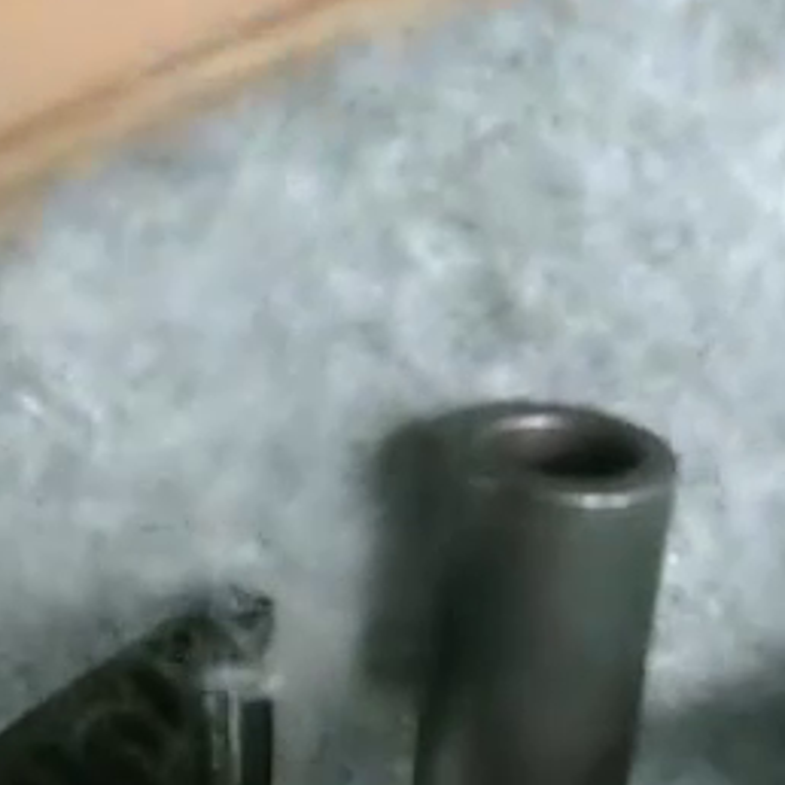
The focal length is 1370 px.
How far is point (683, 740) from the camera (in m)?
0.118
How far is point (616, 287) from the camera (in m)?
0.103
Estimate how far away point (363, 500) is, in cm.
11.2
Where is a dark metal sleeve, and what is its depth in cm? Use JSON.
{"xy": [555, 512], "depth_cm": 9.7}
